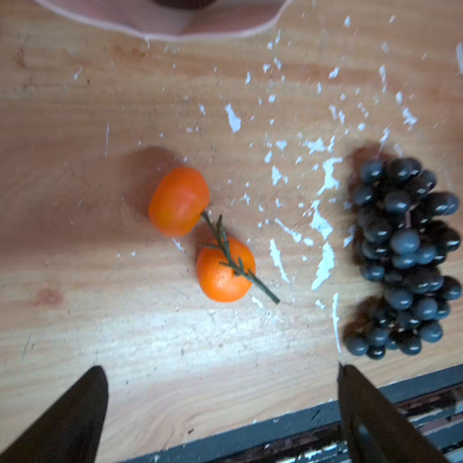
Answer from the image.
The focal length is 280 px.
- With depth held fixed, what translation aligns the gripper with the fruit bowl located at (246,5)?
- Right by 0.7 in, then up by 4.8 in.
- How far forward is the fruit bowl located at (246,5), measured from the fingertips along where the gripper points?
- About 5.8 in.
